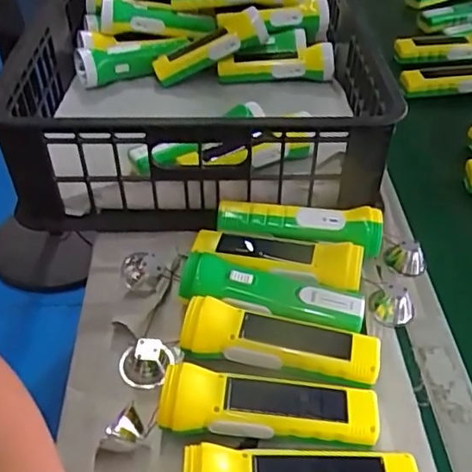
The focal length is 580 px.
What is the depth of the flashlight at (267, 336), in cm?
49.0
